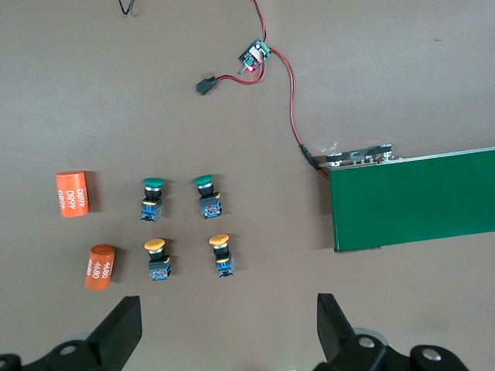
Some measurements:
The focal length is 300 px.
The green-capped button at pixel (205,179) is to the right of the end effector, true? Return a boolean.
False
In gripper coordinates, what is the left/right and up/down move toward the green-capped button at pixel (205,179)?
Left: 0.073 m, up: 0.044 m
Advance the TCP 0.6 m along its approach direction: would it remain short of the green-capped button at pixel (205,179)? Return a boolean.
False
